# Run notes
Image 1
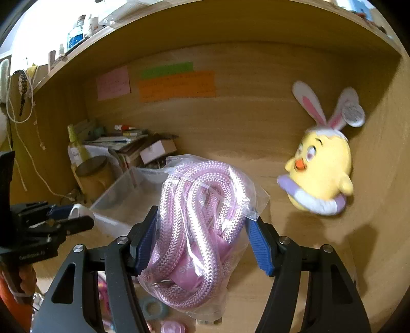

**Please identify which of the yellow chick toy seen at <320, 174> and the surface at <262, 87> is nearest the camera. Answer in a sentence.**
Out of the yellow chick toy seen at <320, 174> and the surface at <262, 87>, closest to the camera is the yellow chick toy seen at <320, 174>.

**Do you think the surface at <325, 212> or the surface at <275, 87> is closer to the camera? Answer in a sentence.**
Of the two, the surface at <325, 212> and the surface at <275, 87>, the one nearest the camera is the surface at <325, 212>.

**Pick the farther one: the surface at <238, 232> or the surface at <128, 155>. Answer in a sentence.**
Seen from the camera, of the surface at <238, 232> and the surface at <128, 155> the further one is the surface at <128, 155>.

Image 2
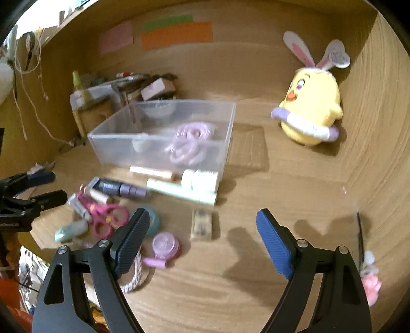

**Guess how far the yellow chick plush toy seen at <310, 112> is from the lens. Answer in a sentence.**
The camera's distance to the yellow chick plush toy seen at <310, 112> comes out to 8.9 inches.

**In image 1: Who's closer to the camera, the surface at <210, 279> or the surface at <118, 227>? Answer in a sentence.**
Weighing the surface at <210, 279> against the surface at <118, 227> for camera distance, the nearer is the surface at <210, 279>.

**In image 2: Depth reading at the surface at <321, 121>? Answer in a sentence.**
From the lens, the surface at <321, 121> is about 8.7 inches away.

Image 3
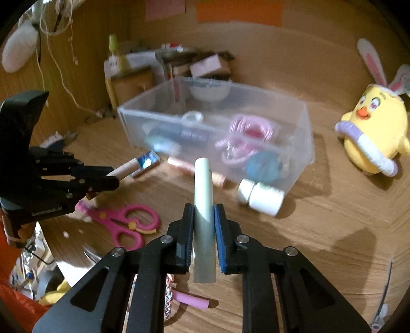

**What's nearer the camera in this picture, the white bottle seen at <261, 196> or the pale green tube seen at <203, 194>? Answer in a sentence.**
Of the white bottle seen at <261, 196> and the pale green tube seen at <203, 194>, the shallower in depth is the pale green tube.

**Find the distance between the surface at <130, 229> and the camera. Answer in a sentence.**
The camera sees the surface at <130, 229> at a depth of 5.9 inches.

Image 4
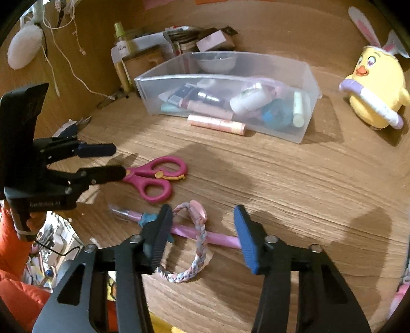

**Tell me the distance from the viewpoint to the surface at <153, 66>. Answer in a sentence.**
The surface at <153, 66> has a depth from the camera of 10.4 inches.

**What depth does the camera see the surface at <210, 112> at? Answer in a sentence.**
The surface at <210, 112> appears at a camera distance of 8.0 inches.

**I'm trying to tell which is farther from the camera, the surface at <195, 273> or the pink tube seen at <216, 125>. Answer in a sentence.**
For the surface at <195, 273> versus the pink tube seen at <216, 125>, the deeper object is the pink tube seen at <216, 125>.

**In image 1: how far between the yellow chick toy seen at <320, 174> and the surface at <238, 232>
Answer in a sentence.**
The vector from the yellow chick toy seen at <320, 174> to the surface at <238, 232> has a length of 8.6 inches.

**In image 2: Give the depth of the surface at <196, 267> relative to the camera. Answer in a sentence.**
The surface at <196, 267> has a depth from the camera of 5.8 inches.

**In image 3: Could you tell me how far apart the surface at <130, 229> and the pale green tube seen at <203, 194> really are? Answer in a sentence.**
The segment joining the surface at <130, 229> and the pale green tube seen at <203, 194> has a length of 3.8 inches.

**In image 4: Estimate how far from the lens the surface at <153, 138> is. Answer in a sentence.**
Seen from the camera, the surface at <153, 138> lies at a depth of 8.7 inches.

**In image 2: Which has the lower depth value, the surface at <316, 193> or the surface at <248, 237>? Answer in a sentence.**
Of the surface at <316, 193> and the surface at <248, 237>, the shallower in depth is the surface at <248, 237>.

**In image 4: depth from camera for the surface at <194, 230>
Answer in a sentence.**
The distance from the camera to the surface at <194, 230> is 4.8 inches.

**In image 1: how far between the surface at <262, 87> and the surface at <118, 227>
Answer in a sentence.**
The 3D distance between the surface at <262, 87> and the surface at <118, 227> comes to 15.4 inches.

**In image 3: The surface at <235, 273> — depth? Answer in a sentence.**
The picture puts the surface at <235, 273> at a depth of 2.5 inches.

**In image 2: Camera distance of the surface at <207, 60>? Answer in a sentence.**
The surface at <207, 60> sits 13.5 inches from the camera.

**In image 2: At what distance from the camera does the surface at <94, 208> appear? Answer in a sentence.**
Along the camera's viewing axis, the surface at <94, 208> is 7.8 inches out.

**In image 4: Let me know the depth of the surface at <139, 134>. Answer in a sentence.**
Relative to the camera, the surface at <139, 134> sits at a depth of 9.2 inches.

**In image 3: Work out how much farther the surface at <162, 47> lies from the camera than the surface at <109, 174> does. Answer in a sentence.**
The surface at <162, 47> is farther from the camera than the surface at <109, 174> by 6.9 inches.

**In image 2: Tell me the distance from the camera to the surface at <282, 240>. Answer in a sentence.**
The surface at <282, 240> appears at a camera distance of 2.8 inches.

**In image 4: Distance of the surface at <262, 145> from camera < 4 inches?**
No.

